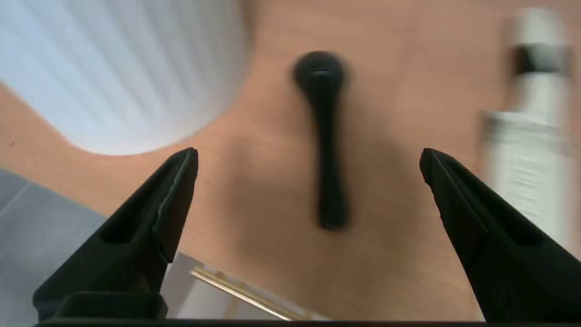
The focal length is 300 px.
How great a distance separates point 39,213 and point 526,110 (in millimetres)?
1309

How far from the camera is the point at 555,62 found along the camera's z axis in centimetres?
21.8

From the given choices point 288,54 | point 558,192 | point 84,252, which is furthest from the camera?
point 288,54

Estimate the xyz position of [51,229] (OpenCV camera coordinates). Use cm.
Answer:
(-78.6, 22.6, 97.8)

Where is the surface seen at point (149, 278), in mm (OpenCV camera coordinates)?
(-38, 32, 80)

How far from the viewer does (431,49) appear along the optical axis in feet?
0.75

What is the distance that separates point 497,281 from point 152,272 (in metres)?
0.09

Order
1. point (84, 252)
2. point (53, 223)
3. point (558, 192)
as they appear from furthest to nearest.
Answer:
point (53, 223) > point (558, 192) > point (84, 252)

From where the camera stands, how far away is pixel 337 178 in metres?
0.19

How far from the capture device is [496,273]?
0.260 ft

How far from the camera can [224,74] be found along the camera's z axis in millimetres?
220

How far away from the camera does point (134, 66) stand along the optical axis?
0.578ft

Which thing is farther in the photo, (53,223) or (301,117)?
(53,223)

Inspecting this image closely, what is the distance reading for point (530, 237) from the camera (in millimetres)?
77

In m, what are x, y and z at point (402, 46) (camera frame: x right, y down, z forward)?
(0.089, -0.090, 0.231)

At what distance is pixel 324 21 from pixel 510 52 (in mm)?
146

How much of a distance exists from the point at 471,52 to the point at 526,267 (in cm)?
21.0

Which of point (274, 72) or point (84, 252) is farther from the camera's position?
point (274, 72)

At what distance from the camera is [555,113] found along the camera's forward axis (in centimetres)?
19.5

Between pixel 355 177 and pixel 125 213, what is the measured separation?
14.4 cm

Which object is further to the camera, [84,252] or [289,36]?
[289,36]

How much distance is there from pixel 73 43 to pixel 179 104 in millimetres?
70

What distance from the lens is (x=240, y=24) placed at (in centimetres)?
22.2
